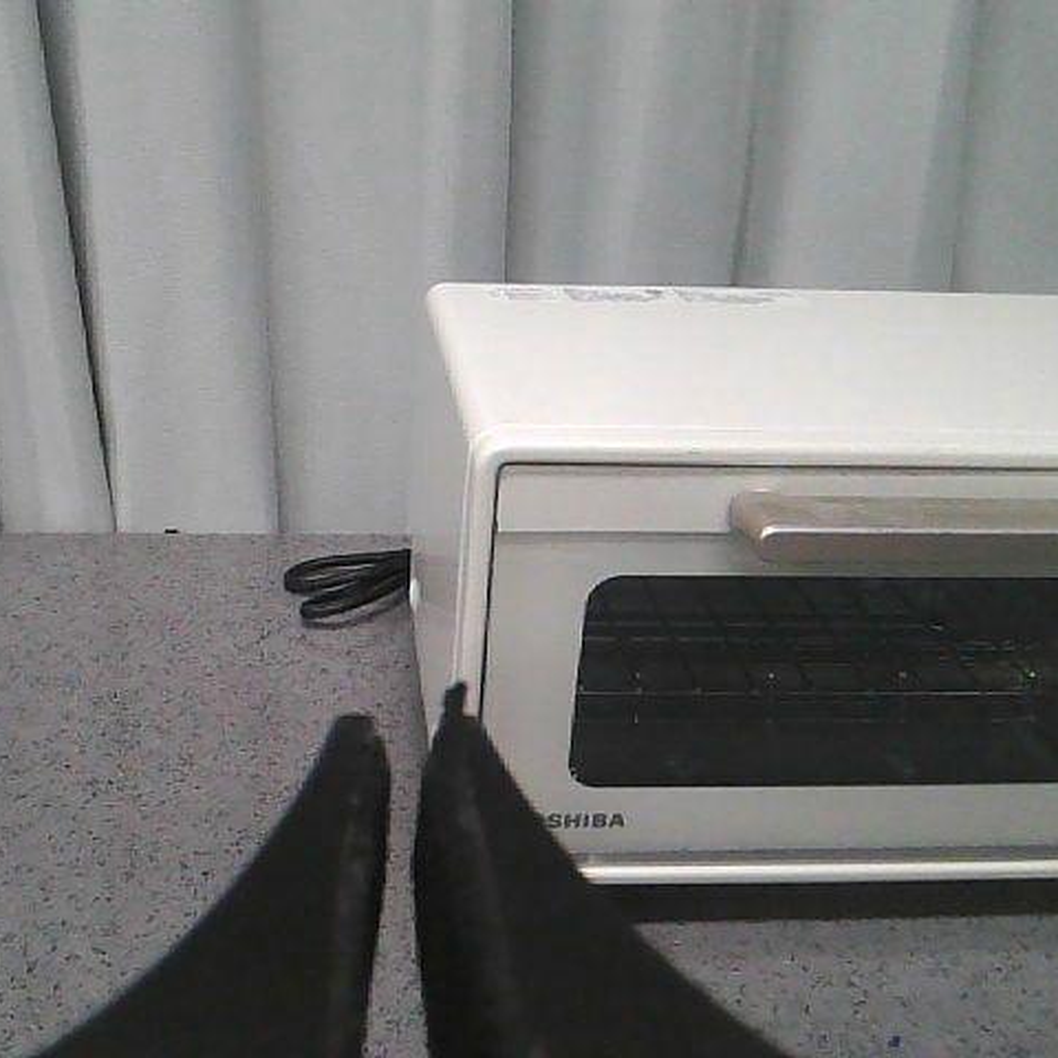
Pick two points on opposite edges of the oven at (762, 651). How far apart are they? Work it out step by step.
True span ≈ 25.2 cm
Edges: (762, 292), (762, 880)
Apparent span = 880 − 292 = 588 px
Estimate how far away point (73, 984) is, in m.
0.387
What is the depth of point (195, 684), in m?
0.553
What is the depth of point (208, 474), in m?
0.687
